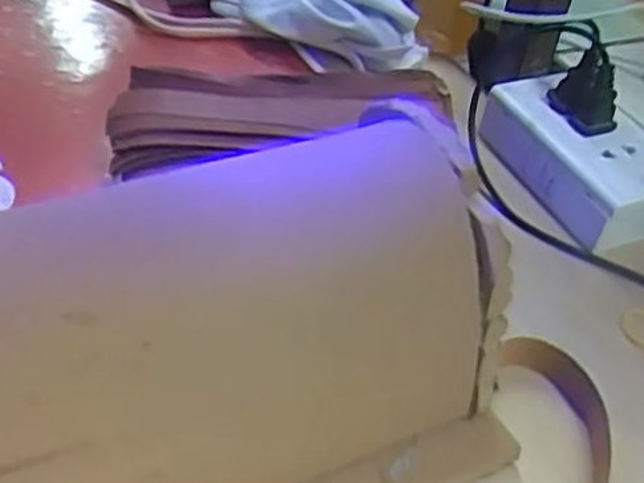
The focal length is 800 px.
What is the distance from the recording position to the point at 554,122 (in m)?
0.47

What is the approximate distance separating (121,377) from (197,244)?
0.05 metres

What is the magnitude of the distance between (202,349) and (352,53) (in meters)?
0.34

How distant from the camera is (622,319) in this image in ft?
1.33

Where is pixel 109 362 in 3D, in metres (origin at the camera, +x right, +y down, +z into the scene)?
(-0.065, 0.037, 0.247)

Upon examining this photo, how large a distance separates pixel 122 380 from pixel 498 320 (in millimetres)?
145

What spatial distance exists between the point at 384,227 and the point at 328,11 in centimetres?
28.7

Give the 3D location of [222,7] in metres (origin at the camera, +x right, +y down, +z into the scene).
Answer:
(-0.072, -0.170, 0.580)

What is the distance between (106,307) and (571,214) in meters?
0.29

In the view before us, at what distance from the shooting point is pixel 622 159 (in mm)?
454

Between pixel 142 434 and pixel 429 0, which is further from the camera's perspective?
pixel 429 0

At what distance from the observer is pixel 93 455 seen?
0.826 ft

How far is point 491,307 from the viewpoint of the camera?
1.000 feet

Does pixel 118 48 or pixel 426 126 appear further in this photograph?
pixel 118 48

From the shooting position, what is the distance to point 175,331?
0.26 m

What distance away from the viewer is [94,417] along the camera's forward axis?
0.810 feet

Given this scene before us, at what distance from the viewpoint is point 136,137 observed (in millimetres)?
420

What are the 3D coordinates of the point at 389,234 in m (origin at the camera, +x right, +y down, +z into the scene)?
(0.025, -0.003, 0.292)

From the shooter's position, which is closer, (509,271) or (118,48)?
(509,271)

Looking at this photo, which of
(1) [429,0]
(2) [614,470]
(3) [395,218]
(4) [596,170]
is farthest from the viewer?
(1) [429,0]

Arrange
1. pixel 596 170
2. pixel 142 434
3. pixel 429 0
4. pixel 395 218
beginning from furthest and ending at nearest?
pixel 429 0, pixel 596 170, pixel 395 218, pixel 142 434

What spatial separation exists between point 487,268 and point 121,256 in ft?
0.44

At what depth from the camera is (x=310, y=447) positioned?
29.7 cm
